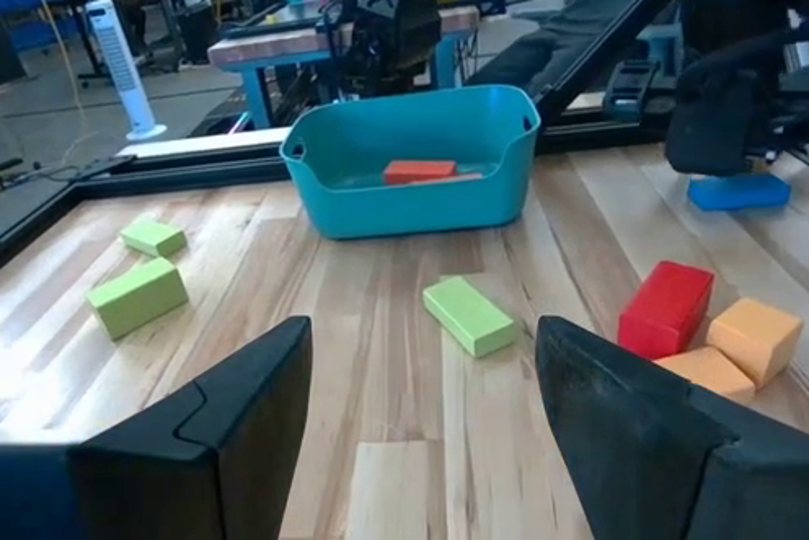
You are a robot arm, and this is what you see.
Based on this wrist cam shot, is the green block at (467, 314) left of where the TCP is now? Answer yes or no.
No
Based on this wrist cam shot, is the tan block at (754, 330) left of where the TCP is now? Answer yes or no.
No
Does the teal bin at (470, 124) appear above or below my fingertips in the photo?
Above
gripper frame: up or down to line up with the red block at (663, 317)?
down
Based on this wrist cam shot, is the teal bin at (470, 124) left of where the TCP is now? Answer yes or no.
No
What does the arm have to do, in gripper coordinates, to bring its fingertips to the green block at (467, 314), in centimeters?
right 4.1, down 8.9, forward 19.1
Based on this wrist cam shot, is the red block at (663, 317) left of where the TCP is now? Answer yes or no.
No
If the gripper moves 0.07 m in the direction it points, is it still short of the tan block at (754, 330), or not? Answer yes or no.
Yes
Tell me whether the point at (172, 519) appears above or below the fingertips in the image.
Below
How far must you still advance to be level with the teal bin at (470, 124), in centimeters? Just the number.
41.6
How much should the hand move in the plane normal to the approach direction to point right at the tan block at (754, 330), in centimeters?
right 17.1, down 6.8
